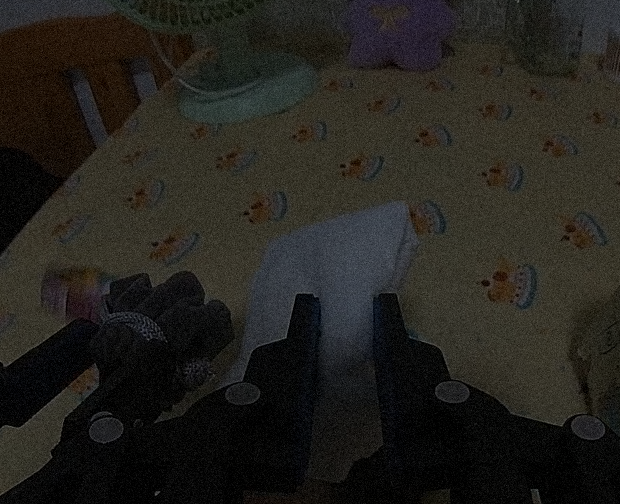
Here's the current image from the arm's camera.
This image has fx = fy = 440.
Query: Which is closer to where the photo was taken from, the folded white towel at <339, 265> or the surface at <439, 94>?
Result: folded white towel at <339, 265>
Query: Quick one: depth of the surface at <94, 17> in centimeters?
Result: 61.9
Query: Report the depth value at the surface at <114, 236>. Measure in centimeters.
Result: 33.4
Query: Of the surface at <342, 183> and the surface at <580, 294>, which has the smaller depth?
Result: surface at <580, 294>
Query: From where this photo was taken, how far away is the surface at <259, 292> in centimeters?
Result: 16.3
